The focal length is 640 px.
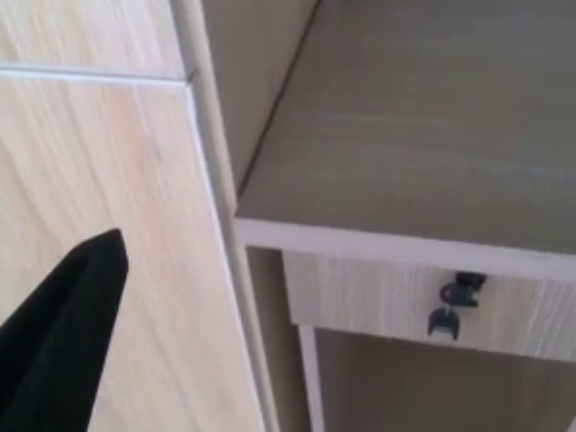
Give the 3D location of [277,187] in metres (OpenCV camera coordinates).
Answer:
(-0.006, -0.019, 0.470)

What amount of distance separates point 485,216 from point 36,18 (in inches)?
11.98

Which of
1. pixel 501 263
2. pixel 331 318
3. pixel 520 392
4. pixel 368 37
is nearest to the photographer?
pixel 501 263

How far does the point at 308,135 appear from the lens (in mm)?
509

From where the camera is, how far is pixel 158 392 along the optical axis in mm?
660

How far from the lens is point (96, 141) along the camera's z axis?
0.423 metres

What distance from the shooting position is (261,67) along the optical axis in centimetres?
48.6

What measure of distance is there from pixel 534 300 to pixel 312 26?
0.328m

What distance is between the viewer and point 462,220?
0.433 meters

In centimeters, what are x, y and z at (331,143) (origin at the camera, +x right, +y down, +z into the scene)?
(3.6, -5.4, 50.0)

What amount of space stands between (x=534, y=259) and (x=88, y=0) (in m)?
0.308

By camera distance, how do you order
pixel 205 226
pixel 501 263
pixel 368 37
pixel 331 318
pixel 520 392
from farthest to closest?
pixel 520 392 → pixel 368 37 → pixel 331 318 → pixel 205 226 → pixel 501 263

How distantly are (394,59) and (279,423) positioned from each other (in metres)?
0.394

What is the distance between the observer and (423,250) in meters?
0.426

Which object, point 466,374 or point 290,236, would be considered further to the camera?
point 466,374

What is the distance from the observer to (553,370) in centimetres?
73.5

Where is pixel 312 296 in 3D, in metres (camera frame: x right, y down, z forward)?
(0.021, 0.066, 0.508)

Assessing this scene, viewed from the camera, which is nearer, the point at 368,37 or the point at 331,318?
the point at 331,318

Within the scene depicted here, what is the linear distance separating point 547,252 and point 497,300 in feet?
0.225

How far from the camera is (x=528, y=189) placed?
45.2 centimetres

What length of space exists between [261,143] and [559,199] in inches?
8.81

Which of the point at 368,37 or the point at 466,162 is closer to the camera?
the point at 466,162

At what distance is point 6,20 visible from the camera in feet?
1.226
